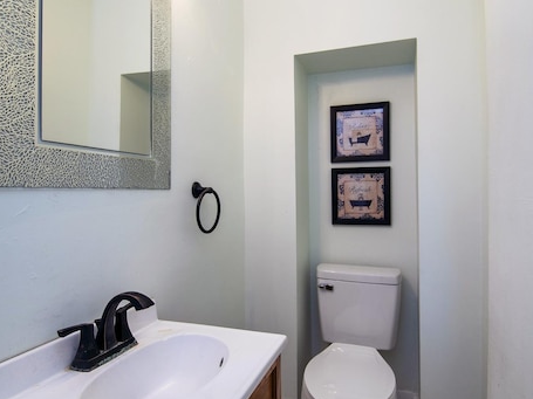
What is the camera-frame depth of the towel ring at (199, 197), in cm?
128.5
